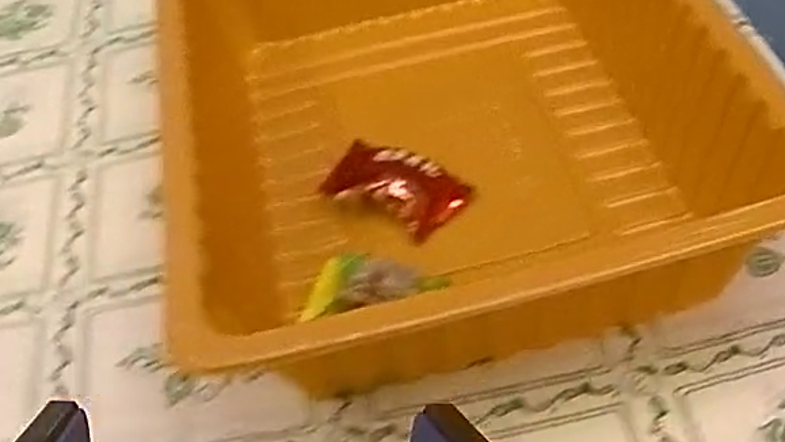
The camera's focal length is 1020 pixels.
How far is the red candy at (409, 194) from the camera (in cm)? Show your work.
Actual span ≈ 5.1 cm
Opposite edges: (339, 160), (455, 217)
Span in pixels = √((455 - 339)² + (217 - 160)²) = 129 px
Depth = focal length · actual span / span in pixels = 1020 · 5.1 / 129 = 40.3 cm
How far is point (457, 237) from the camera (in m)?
0.377
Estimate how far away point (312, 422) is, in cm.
32.9
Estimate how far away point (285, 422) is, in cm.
33.1
